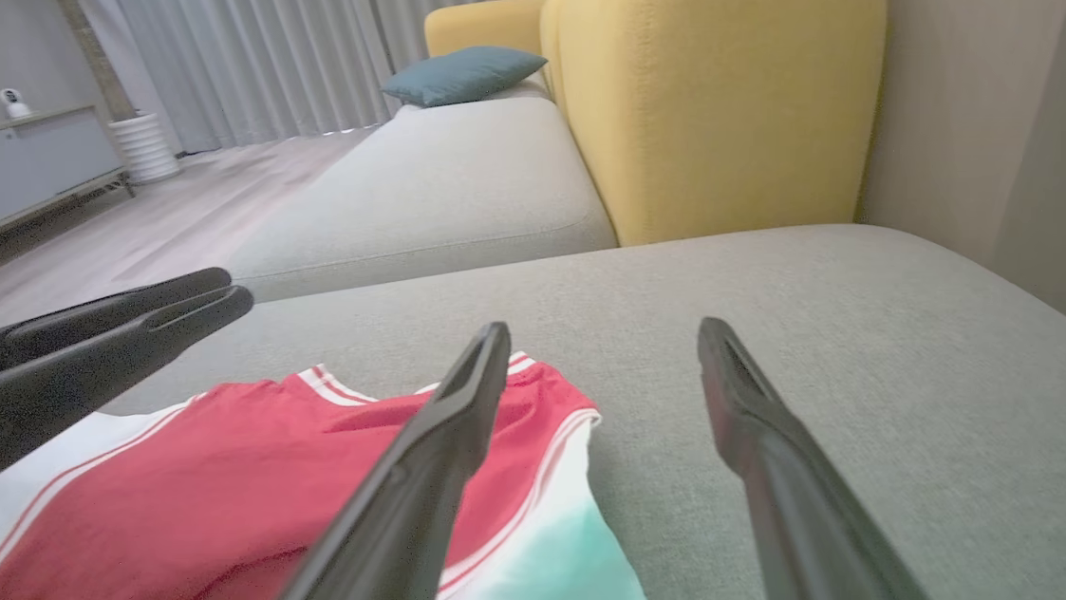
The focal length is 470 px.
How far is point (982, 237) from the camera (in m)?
0.467
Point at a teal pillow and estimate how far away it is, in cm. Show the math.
Pixel: (456, 78)
Edge pixels: (393, 96), (538, 56)
Size in the image = √((538 − 393)² + (96 − 56)²) = 150 px
Real size ≈ 54.4 cm
Depth = focal length × real size ÷ size in the image = 470 × 54.4 ÷ 150 = 170.5 cm
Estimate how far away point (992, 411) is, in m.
0.250
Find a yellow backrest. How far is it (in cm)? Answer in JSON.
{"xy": [713, 35], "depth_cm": 48.2}
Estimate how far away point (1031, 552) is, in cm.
18.7
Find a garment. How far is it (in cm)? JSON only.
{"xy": [173, 503], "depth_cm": 20.3}
